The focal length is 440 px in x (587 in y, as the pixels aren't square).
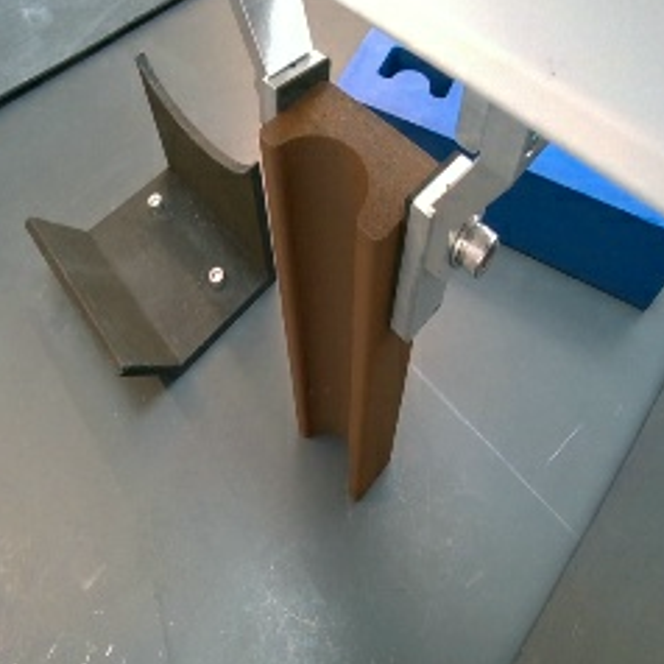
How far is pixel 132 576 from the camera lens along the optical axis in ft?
0.714

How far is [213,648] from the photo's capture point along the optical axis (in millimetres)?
204

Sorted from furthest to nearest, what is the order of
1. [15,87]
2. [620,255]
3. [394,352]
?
[15,87] > [620,255] > [394,352]

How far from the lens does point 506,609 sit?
0.687 ft

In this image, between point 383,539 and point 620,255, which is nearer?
point 383,539

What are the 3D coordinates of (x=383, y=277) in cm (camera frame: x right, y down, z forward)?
(1.4, -1.1, 11.9)

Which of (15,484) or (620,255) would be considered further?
(620,255)

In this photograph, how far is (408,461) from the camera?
9.51 inches

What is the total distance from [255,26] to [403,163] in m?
0.050

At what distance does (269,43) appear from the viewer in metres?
0.126

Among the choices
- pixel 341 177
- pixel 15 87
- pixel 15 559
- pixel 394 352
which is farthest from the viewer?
pixel 15 87

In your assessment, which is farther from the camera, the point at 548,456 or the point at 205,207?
the point at 205,207

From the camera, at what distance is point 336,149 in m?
0.128

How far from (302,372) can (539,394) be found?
0.145 metres

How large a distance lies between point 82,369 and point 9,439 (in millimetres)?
48

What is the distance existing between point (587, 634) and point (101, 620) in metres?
0.222

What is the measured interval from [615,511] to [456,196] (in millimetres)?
181

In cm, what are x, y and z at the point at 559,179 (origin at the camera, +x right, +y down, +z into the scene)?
(13.5, -6.8, 26.0)

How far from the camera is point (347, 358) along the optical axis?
19.7cm

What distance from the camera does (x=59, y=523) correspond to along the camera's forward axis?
0.229 meters

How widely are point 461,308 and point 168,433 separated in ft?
0.622

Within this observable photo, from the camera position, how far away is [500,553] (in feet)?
0.722

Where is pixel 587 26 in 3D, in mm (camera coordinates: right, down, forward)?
(35, -31, 60)
